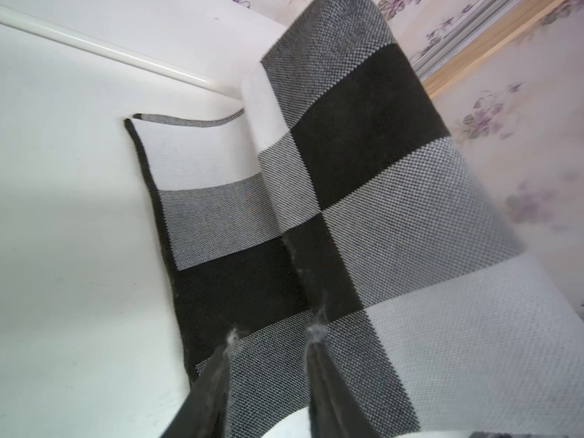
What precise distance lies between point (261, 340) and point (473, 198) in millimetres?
194

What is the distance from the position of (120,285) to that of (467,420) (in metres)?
0.254

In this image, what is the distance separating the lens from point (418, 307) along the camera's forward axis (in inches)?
6.61

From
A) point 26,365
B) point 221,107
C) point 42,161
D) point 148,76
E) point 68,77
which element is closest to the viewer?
point 26,365

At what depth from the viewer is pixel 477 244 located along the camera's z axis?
15.1 cm

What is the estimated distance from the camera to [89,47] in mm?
241

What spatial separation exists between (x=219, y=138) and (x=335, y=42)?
7.02 inches

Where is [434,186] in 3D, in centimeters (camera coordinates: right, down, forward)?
(8.7, -1.9, 15.9)

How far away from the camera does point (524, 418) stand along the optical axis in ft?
0.461

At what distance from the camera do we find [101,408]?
0.166m

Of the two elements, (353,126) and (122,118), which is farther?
(122,118)

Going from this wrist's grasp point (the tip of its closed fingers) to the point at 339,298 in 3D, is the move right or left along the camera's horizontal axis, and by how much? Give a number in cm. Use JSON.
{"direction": "right", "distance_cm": 4.4}

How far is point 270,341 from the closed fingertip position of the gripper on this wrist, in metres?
0.148

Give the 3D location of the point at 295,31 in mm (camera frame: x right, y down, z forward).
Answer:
(2, -143, 199)

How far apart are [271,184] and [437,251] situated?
0.137 meters

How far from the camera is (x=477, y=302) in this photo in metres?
0.150

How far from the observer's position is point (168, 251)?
21.9 cm

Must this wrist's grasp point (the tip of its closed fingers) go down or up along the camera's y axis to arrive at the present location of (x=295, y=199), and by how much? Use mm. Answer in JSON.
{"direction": "up", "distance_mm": 66}

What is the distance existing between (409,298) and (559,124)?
630mm

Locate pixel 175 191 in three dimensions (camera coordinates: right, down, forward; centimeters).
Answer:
(-12.1, -2.7, 24.1)

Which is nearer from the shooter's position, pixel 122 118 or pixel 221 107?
pixel 122 118

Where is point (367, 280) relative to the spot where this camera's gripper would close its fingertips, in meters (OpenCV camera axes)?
(0.062, -0.008, 0.090)

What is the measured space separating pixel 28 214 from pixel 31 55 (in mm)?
159

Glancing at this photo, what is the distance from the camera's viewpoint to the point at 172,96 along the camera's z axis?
287 mm

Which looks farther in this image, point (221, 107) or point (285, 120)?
point (221, 107)

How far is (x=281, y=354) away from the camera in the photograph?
0.228 m

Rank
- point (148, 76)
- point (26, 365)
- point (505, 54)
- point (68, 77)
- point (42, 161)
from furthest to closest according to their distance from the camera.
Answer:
point (505, 54), point (148, 76), point (68, 77), point (42, 161), point (26, 365)
